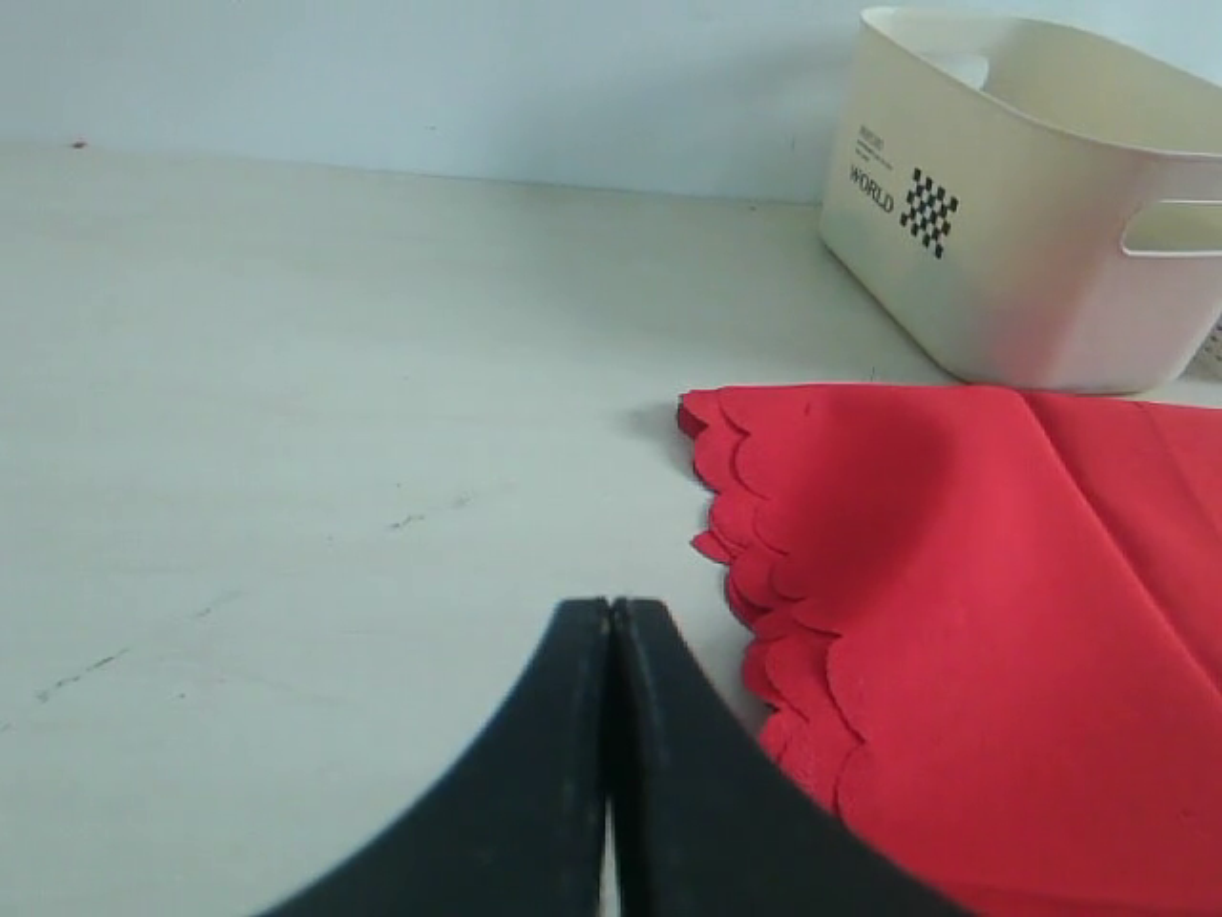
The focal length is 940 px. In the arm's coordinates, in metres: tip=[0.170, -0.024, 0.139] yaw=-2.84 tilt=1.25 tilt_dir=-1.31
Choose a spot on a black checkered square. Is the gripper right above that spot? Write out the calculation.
Black checkered square: at (930, 209)
Spot straight below the gripper: below the picture
Gap right in the picture ≈ 0.185 m
Gap up in the picture ≈ 0.390 m
Picture right, in the arm's axes = (cos(yaw), sin(yaw)) = (cos(-2.84), sin(-2.84)) = (-0.955, -0.297)
Picture up, in the arm's axes = (-sin(yaw), cos(yaw)) = (0.297, -0.955)
Move = gap right × picture right + gap up × picture up = 0.185 × (-0.955, -0.297) + 0.390 × (0.297, -0.955) = (-0.061, -0.427) m
Goal = tip + move = (0.170, -0.024) + (-0.061, -0.427) = (0.109, -0.451) m
Distance to move = √((-0.061)² + (-0.427)²) = 0.431 m
Lined up (within 0.02 m)? 0.431 ≥ 0.02, so no
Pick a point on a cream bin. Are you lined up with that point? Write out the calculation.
Cream bin: at (1024, 287)
Spot straight below the gripper: below the picture
Gap right in the picture ≈ 0.216 m
Gap up in the picture ≈ 0.324 m
Picture right, in the arm's axes = (cos(yaw), sin(yaw)) = (cos(-2.84), sin(-2.84)) = (-0.955, -0.297)
Picture up, in the arm's axes = (-sin(yaw), cos(yaw)) = (0.297, -0.955)
Move = gap right × picture right + gap up × picture up = 0.216 × (-0.955, -0.297) + 0.324 × (0.297, -0.955) = (-0.110, -0.374) m
Goal = tip + move = (0.170, -0.024) + (-0.110, -0.374) = (0.060, -0.398) m
Distance to move = √((-0.110)² + (-0.374)²) = 0.390 m
Lined up (within 0.02 m)? 0.390 ≥ 0.02, so no
